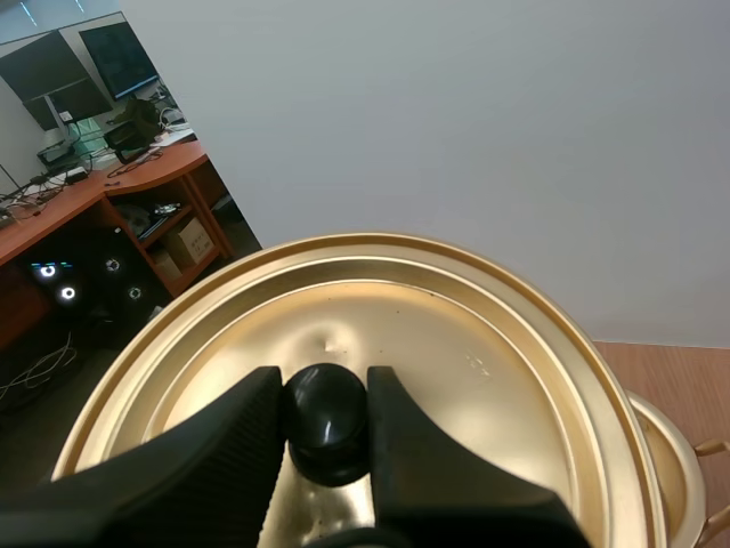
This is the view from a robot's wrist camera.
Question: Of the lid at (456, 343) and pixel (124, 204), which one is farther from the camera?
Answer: Pixel (124, 204)

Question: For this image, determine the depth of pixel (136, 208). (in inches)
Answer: About 80.7 inches

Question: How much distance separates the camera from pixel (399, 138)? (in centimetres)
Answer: About 41.0 centimetres

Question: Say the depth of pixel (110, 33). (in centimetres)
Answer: About 233.8 centimetres

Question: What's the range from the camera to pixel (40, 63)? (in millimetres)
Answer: About 2009 millimetres

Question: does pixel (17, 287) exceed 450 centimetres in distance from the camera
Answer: No

